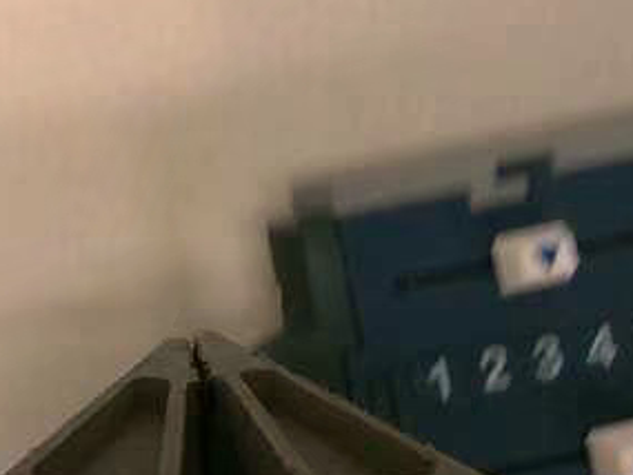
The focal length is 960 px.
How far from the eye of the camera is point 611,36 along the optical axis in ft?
1.224

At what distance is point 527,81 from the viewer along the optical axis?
1.206 feet

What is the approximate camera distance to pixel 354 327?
27.1cm

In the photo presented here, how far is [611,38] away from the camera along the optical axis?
37.3cm

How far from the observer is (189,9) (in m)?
0.346

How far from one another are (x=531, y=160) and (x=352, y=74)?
9.8 centimetres

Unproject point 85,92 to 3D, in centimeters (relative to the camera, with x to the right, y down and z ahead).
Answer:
(-8.4, -5.3, 34.0)

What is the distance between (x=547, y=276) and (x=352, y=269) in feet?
0.163

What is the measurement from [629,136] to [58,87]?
0.187 meters

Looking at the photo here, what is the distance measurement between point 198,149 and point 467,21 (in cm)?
10.9

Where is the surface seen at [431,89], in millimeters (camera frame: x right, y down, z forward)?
(40, -54, 362)

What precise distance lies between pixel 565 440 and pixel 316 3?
0.172 meters

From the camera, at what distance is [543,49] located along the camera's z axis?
1.209ft

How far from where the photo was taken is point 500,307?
0.911 ft

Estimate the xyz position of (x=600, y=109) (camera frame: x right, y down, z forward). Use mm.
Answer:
(100, -47, 372)

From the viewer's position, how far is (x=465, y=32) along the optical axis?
1.193ft

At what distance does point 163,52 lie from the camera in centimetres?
34.4
